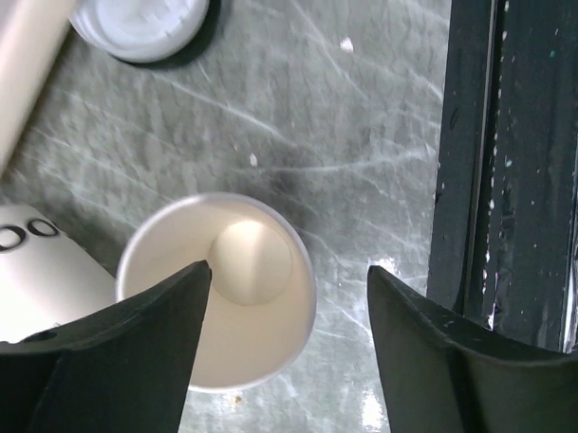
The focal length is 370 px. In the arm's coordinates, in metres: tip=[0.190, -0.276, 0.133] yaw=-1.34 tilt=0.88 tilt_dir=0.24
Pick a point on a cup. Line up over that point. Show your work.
Cup: at (241, 357)
Going straight down, the gripper lands at: (298, 254)
Gap right in the image ~ -0.024 m
Gap up in the image ~ -0.044 m
Image right, in the arm's axes = (cos(yaw), sin(yaw)) = (cos(-1.34), sin(-1.34)) = (0.229, -0.973)
Image up, in the arm's axes = (-sin(yaw), cos(yaw)) = (0.973, 0.229)
Move = gap right * image right + gap up * image up = -0.024 * (0.229, -0.973) + (-0.044) * (0.973, 0.229) = (-0.048, 0.013) m
New position = tip + move = (0.190, -0.276) + (-0.048, 0.013) = (0.142, -0.263) m
Length of the move = sqrt((-0.048)**2 + 0.013**2) = 0.050 m
Lined up before moving (within 0.02 m)? 0.050 >= 0.02, so no
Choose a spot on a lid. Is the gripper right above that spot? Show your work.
Lid: at (138, 30)
Going straight down, the gripper lands at: (298, 254)
Gap right in the image ~ -0.105 m
Gap up in the image ~ 0.148 m
Image right, in the arm's axes = (cos(yaw), sin(yaw)) = (cos(-1.34), sin(-1.34)) = (0.229, -0.973)
Image up, in the arm's axes = (-sin(yaw), cos(yaw)) = (0.973, 0.229)
Move = gap right * image right + gap up * image up = -0.105 * (0.229, -0.973) + 0.148 * (0.973, 0.229) = (0.120, 0.136) m
New position = tip + move = (0.190, -0.276) + (0.120, 0.136) = (0.310, -0.140) m
Length of the move = sqrt(0.120**2 + 0.136**2) = 0.181 m
Lined up (within 0.02 m)? 0.181 >= 0.02, so no
